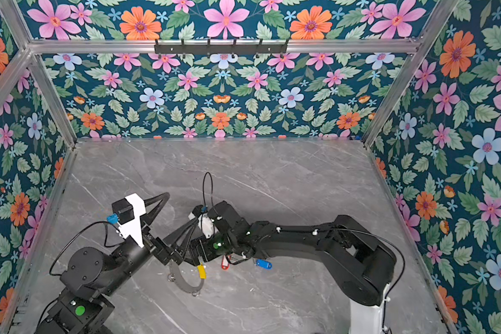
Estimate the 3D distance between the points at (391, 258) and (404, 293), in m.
0.464
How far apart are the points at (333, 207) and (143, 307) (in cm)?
67.1
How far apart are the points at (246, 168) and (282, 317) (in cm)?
51.3
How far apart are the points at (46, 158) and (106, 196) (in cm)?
26.6
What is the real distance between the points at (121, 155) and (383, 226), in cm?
94.6
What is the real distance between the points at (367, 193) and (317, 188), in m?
0.166
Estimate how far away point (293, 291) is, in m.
0.869
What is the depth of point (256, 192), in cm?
107.8
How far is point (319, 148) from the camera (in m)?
1.208
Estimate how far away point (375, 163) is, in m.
1.224
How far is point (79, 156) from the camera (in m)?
1.193
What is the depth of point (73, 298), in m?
0.530
